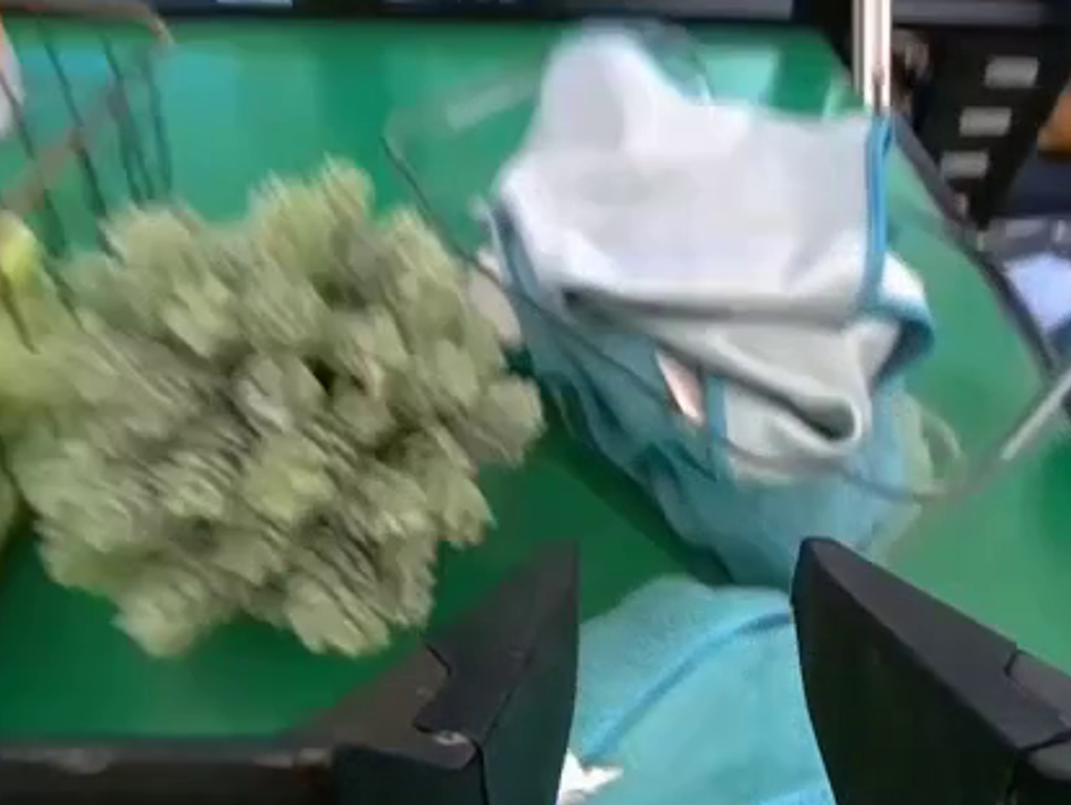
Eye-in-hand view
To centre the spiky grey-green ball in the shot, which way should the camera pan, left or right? left
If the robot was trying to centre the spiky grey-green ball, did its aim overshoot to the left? no
